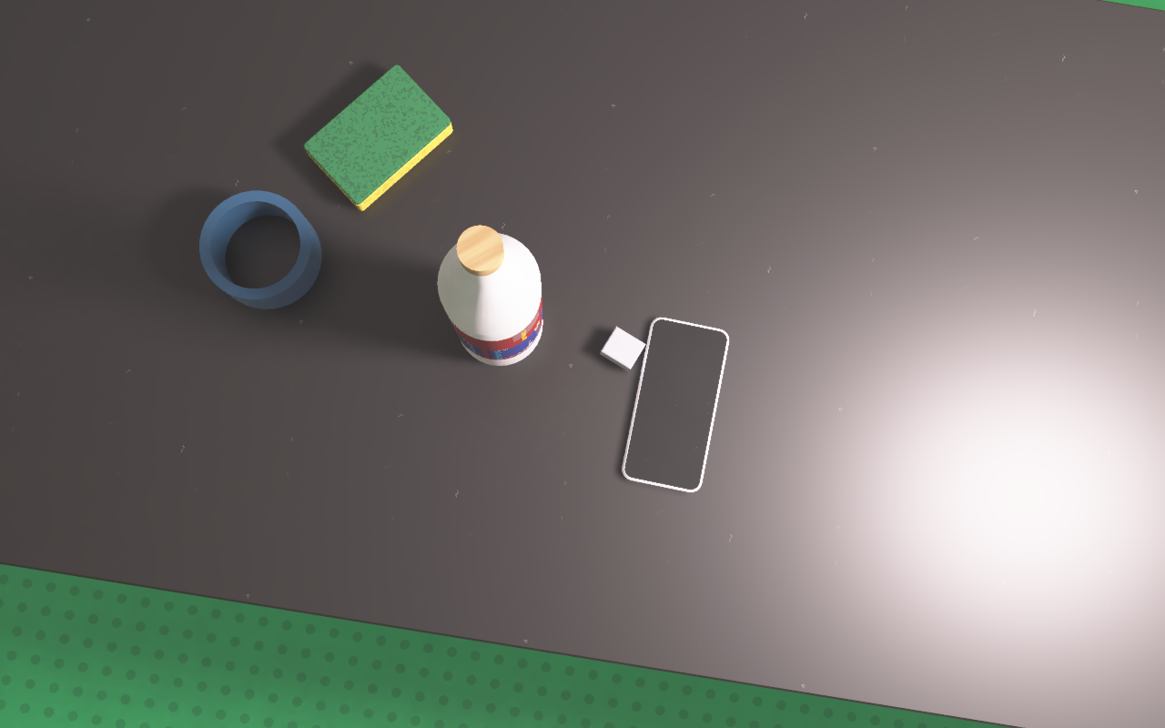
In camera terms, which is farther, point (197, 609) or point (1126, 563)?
point (197, 609)

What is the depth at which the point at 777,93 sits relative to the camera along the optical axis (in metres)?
1.115

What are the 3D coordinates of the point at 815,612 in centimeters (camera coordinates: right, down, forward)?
(20.2, 21.6, 105.6)

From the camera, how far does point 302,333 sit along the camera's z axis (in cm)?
107.6

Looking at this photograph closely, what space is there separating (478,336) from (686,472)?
25.3 cm

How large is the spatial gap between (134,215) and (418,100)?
273 mm

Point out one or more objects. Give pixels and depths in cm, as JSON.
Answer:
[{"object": "bottle", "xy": [492, 296], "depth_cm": 85.1}]

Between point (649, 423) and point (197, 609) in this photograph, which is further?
point (197, 609)

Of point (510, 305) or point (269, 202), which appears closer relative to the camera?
point (510, 305)

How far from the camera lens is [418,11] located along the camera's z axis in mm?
1117

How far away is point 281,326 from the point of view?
42.38 inches

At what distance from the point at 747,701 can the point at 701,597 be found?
37.36 inches

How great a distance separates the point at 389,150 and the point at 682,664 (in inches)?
20.23

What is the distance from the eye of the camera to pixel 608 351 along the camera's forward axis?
1059mm

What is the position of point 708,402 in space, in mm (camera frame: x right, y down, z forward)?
(110, 34, 1069)

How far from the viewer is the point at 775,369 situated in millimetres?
1082

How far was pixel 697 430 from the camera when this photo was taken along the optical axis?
1.066 meters

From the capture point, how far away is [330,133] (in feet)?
3.513
